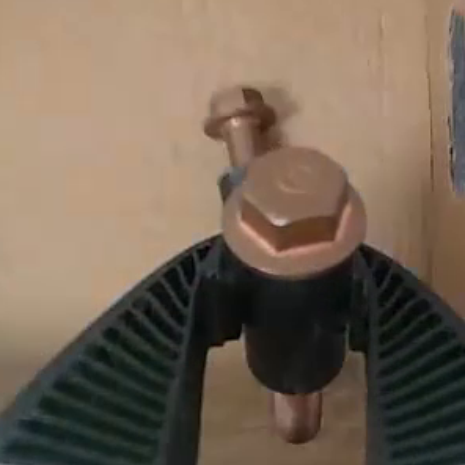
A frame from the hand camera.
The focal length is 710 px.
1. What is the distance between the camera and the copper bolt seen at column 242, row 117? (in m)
~0.196 meters.
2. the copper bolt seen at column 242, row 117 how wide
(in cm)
~1.7 centimeters.
